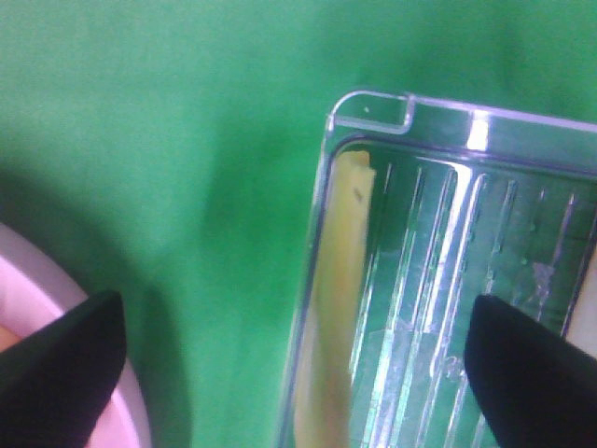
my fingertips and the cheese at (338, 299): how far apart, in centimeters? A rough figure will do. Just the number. 2
